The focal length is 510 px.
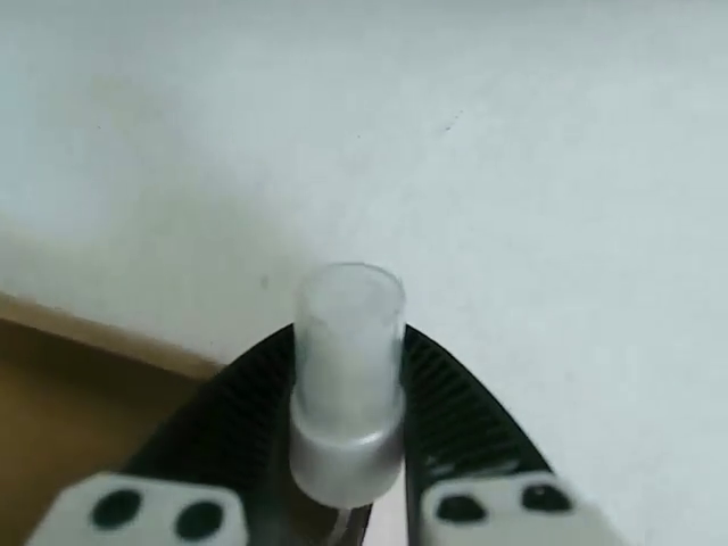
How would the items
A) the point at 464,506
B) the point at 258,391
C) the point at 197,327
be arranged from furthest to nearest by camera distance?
the point at 197,327, the point at 258,391, the point at 464,506

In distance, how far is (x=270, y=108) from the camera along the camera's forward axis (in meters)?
0.21

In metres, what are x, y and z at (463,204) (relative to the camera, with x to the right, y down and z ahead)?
(0.034, -0.026, 0.196)

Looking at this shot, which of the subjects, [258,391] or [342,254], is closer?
[258,391]

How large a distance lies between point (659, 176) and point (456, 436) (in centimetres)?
15.5

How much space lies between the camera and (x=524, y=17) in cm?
21.4

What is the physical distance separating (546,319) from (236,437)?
128mm

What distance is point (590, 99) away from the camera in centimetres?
20.5

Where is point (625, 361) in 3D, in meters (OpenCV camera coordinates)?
(0.088, 0.031, 0.181)

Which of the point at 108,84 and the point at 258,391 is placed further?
the point at 108,84

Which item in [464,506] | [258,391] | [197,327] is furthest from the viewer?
[197,327]

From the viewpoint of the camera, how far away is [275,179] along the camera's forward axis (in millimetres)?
199

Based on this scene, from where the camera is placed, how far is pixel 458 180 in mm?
198

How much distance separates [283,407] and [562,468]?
4.49 inches

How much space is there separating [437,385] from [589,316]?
0.10m

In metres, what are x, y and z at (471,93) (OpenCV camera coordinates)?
(0.039, -0.072, 0.207)

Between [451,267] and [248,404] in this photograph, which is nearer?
[248,404]

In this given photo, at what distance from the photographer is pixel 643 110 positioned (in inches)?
8.03

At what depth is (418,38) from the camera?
0.698 feet

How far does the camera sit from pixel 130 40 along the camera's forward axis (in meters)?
0.21

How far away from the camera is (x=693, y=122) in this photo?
0.20 metres

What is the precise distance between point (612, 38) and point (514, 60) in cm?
4.2
